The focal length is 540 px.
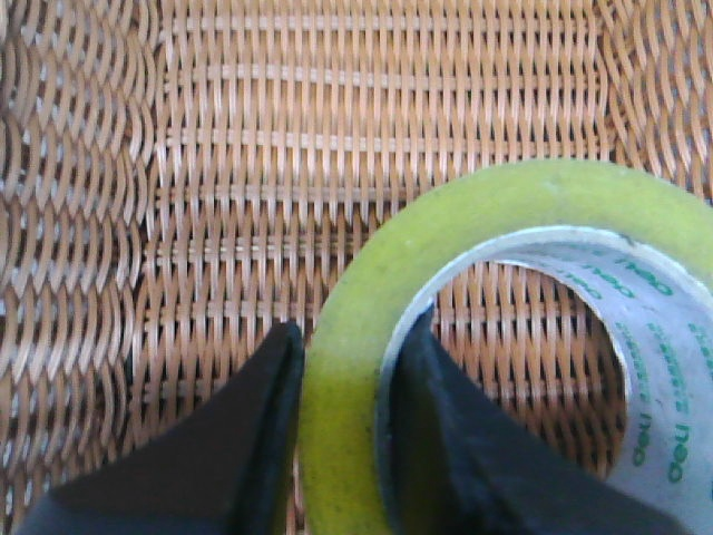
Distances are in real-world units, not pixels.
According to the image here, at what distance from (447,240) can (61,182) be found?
0.113 m

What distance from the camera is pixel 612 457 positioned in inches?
6.47

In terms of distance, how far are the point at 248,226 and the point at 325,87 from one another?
0.056m

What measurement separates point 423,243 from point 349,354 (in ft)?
0.090

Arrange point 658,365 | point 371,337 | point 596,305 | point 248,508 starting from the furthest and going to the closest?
point 596,305 > point 658,365 > point 371,337 > point 248,508

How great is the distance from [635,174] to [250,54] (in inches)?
5.19

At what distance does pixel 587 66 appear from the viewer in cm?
20.0

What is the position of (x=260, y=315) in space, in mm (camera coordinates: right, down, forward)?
(-31, 23, 173)

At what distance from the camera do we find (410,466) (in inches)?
3.88

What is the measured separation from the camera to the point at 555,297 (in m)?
0.177

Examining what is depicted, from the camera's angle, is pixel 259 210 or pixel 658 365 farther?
pixel 259 210

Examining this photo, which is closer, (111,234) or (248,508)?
(248,508)

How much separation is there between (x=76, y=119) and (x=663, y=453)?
19.1 cm

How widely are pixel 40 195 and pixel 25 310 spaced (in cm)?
3.1

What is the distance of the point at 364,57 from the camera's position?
0.637 feet

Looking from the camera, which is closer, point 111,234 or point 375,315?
point 375,315

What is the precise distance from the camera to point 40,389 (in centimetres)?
14.4

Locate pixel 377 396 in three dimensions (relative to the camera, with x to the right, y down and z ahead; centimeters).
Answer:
(0.4, 3.1, 11.1)

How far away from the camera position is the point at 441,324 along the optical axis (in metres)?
0.172

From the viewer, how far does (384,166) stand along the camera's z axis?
0.608 feet

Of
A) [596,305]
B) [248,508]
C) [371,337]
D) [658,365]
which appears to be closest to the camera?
[248,508]

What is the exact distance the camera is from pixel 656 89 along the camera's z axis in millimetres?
186

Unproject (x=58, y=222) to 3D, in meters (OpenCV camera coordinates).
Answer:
(-0.084, -0.006, 0.156)
